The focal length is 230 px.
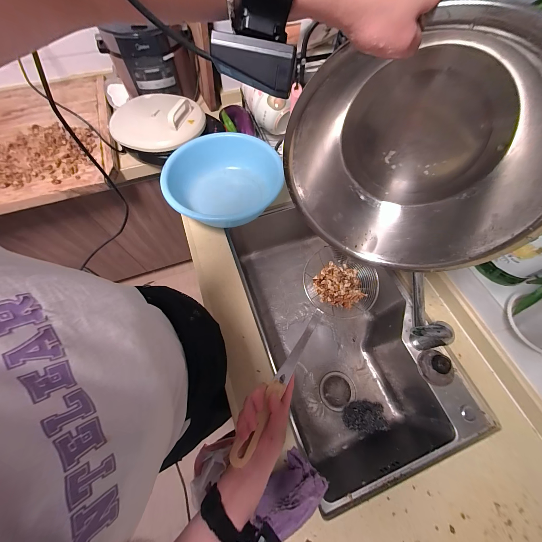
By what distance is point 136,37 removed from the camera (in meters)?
0.735

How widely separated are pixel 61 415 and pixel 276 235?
2.599 feet

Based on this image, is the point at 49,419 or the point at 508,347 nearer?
the point at 49,419

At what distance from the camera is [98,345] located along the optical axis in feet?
0.624

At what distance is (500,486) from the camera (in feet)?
1.491

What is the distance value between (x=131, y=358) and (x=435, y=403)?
64.9cm

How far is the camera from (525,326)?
45.8 cm

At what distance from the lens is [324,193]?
43.3cm

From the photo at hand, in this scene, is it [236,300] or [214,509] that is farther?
[236,300]

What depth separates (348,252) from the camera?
438mm

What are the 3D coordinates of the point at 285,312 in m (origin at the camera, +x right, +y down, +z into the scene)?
(0.051, 0.149, 0.843)

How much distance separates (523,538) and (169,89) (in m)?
1.482

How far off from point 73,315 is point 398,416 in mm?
831

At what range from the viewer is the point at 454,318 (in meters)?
0.595

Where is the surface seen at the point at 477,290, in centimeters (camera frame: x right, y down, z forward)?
(47.6, 4.4, 54.2)

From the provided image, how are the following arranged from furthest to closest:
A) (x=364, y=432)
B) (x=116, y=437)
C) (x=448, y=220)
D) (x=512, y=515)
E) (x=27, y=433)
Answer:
(x=364, y=432) > (x=512, y=515) > (x=448, y=220) > (x=116, y=437) > (x=27, y=433)

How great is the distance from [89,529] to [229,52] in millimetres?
360

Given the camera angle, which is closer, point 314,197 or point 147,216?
point 314,197

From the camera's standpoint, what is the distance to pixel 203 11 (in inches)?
7.20

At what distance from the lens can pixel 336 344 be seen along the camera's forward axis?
797 mm

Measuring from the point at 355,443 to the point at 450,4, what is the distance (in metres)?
0.842

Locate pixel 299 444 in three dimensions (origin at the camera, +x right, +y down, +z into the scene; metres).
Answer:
(0.060, 0.366, 0.493)

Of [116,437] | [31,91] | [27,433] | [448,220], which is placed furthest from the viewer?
[31,91]
